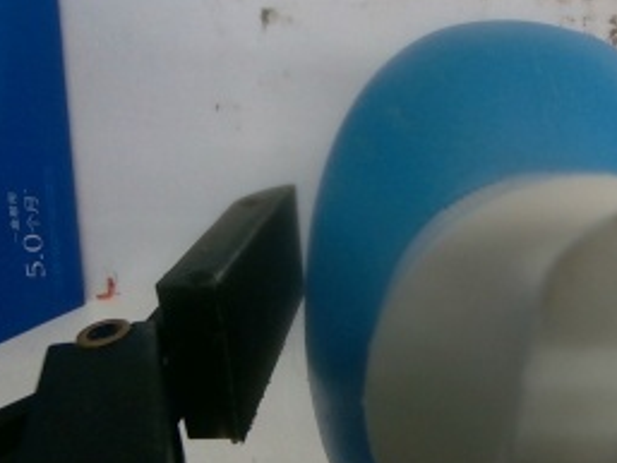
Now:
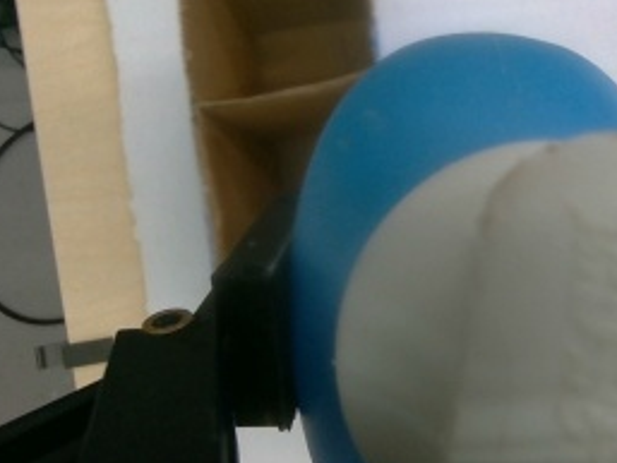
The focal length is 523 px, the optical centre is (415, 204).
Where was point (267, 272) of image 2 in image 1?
on the gripper
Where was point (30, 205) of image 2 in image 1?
out of view
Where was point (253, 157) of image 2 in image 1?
out of view
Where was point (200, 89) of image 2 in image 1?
out of view
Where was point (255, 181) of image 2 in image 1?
out of view
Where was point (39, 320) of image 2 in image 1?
out of view
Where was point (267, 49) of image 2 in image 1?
out of view
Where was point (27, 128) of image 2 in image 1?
out of view
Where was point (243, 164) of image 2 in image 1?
out of view
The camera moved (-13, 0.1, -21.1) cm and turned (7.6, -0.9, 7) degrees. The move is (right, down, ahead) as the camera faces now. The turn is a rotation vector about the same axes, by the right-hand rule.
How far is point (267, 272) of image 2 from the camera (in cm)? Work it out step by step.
In image 1: it moves with the camera, so can't triangulate
Depth ≈ 7.8 cm
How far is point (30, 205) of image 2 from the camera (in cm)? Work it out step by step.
In image 1: out of view, so can't triangulate
Depth ≈ 109.0 cm
